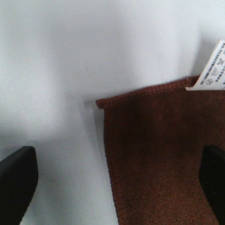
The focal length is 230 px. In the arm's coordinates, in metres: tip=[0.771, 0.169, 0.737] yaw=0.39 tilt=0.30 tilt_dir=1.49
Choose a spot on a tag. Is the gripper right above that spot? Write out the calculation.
Tag: at (222, 66)
Where the gripper would land: (115, 156)
Error right in the picture ≈ 0.056 m
Error up in the picture ≈ 0.052 m
Picture right, in the arm's axes = (cos(yaw), sin(yaw)) = (cos(0.39), sin(0.39)) = (0.925, 0.380)
Picture up, in the arm's axes = (-sin(yaw), cos(yaw)) = (-0.380, 0.925)
Move = error right × picture right + error up × picture up = 0.056 × (0.925, 0.380) + 0.052 × (-0.380, 0.925) = (0.032, 0.069) m
Target = tip + move = (0.771, 0.169) + (0.032, 0.069) = (0.803, 0.238) m
Distance to move = √(0.032² + 0.069²) = 0.076 m
Lined up (within 0.02 m)? 0.076 ≥ 0.02, so no
